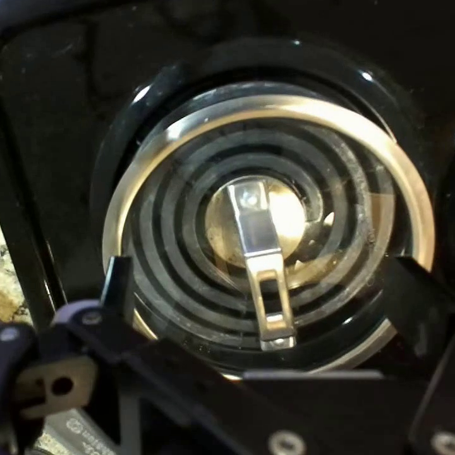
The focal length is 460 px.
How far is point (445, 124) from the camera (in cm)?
25.7
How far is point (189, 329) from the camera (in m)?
0.27
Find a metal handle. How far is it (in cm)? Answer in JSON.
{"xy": [260, 245], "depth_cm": 22.7}
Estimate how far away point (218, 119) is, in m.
0.23
